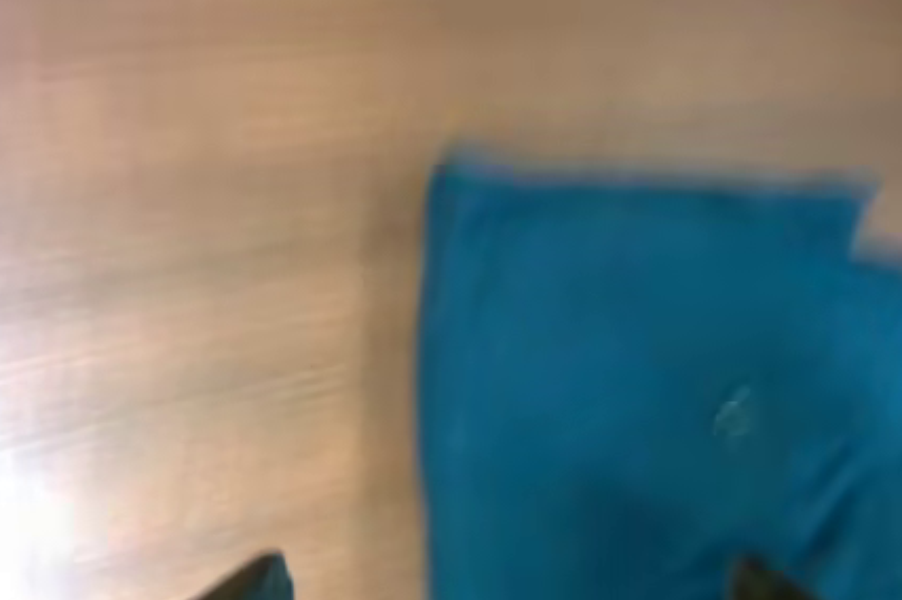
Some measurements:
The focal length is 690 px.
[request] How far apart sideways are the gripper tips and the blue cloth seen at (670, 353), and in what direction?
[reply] 2.8 in to the right
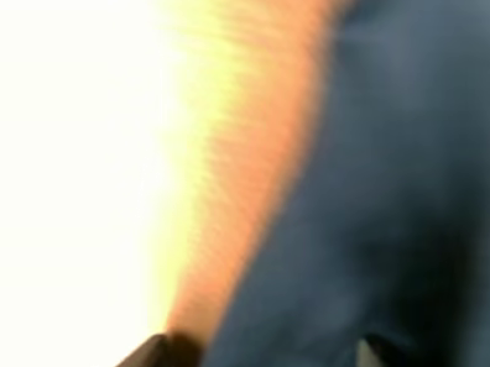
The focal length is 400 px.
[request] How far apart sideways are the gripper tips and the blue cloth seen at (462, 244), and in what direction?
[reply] 2.0 in to the right
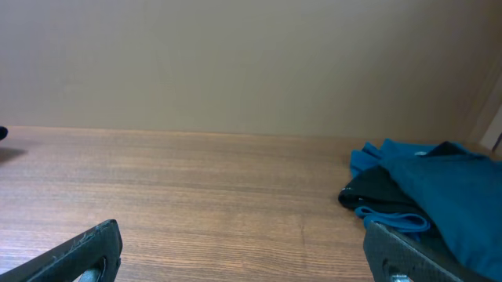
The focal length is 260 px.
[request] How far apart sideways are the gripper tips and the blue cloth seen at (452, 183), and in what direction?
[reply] 12.2 in to the right
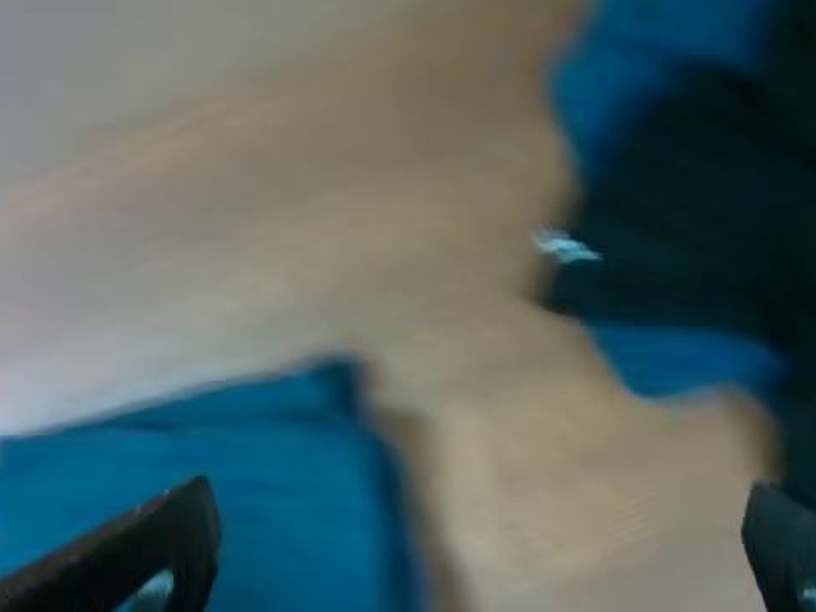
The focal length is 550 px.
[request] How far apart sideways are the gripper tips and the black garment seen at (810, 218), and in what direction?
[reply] 6.2 in to the right
